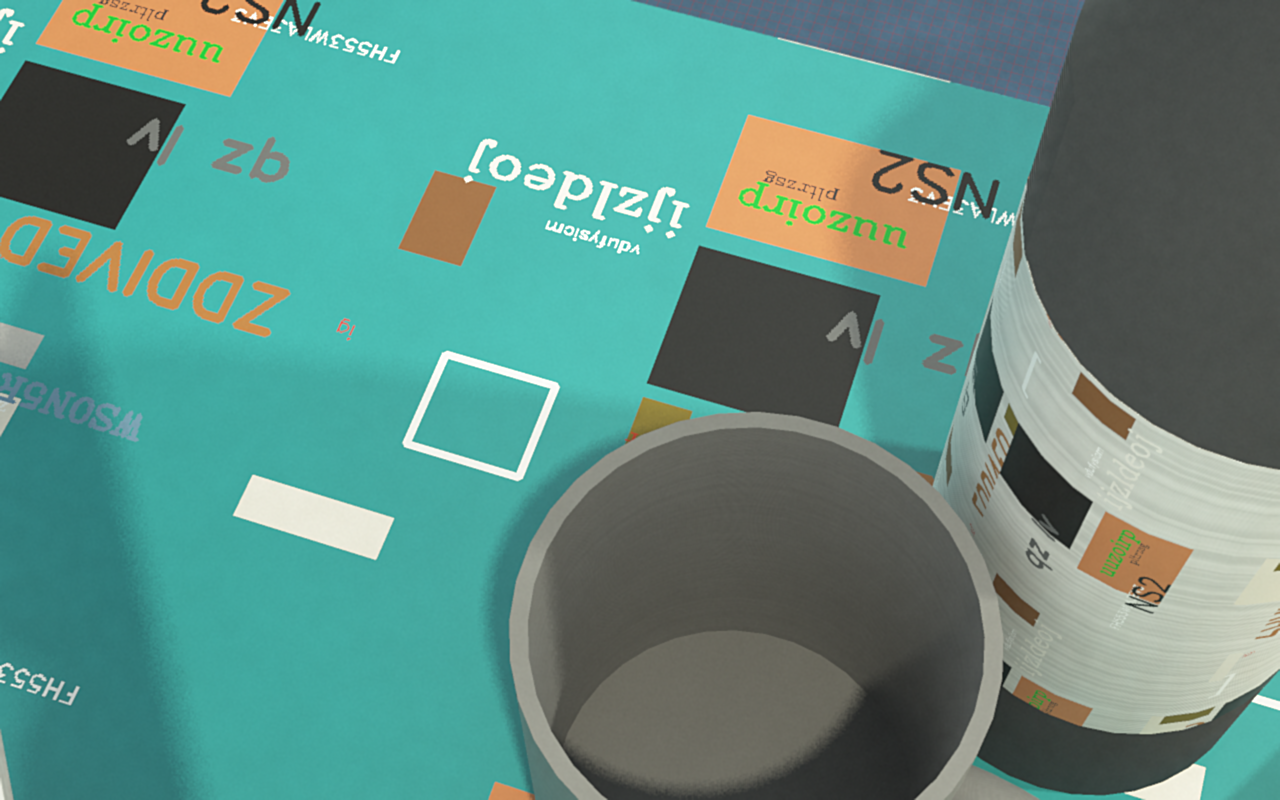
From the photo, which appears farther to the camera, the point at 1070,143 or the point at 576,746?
the point at 576,746

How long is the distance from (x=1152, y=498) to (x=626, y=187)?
21.5 cm

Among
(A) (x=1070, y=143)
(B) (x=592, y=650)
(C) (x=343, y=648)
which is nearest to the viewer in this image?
(A) (x=1070, y=143)

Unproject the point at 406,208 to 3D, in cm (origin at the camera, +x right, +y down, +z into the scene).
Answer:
(-5.8, -4.7, 45.6)

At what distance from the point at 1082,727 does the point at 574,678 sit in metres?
0.10

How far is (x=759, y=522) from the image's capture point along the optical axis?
34.8 cm

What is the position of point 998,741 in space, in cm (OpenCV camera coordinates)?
(7.3, 7.0, 37.4)

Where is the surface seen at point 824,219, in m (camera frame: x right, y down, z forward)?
(0.046, -0.045, 0.454)

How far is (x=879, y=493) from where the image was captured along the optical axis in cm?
32.0

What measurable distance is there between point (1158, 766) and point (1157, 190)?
0.591 feet

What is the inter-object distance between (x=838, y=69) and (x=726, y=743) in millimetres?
185

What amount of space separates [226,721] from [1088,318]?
0.22 meters

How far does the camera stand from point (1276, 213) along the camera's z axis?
0.710ft

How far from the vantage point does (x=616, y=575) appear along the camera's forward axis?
35.0 centimetres

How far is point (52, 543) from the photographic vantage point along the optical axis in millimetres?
412

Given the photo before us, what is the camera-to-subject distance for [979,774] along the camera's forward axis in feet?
0.98

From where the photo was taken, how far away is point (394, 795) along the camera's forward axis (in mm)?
384

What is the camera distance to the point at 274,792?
0.38 m

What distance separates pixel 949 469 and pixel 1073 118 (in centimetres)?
10.9

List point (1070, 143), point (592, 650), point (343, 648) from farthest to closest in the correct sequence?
point (343, 648), point (592, 650), point (1070, 143)

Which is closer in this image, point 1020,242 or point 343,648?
point 1020,242

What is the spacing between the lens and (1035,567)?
0.31m
